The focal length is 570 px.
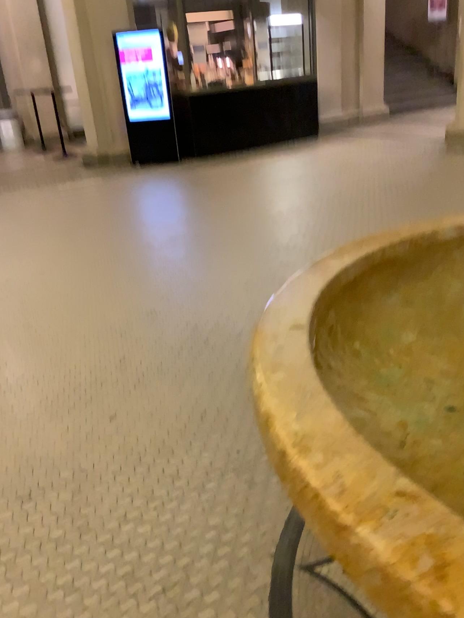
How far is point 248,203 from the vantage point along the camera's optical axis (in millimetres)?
4996

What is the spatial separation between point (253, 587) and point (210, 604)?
0.13m

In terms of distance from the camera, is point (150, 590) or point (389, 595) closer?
point (389, 595)

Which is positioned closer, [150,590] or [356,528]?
[356,528]

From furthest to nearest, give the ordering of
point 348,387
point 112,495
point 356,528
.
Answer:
point 112,495 > point 348,387 > point 356,528

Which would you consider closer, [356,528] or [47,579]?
[356,528]

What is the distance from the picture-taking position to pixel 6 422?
2491 mm

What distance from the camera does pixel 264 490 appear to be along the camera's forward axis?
6.49ft

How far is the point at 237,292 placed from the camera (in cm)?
355

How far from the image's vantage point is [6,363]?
9.87 ft

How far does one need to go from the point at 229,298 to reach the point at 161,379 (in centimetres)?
94

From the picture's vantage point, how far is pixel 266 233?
4394 mm

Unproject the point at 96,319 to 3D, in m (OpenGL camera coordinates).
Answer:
(-0.80, -0.06, -3.41)

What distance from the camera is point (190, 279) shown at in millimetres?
3814

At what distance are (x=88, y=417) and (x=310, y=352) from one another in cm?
142

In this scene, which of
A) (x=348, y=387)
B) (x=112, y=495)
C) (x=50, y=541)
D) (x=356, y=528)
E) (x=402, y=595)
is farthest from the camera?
(x=112, y=495)

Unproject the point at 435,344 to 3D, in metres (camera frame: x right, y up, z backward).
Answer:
(0.49, -0.09, -1.39)

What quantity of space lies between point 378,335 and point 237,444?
938 mm

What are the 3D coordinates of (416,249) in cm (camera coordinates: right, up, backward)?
(60, 19, -187)

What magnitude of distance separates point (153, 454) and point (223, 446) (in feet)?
0.89

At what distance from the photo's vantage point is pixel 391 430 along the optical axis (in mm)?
1183

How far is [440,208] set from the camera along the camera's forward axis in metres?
4.47

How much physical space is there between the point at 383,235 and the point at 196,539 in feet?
3.67
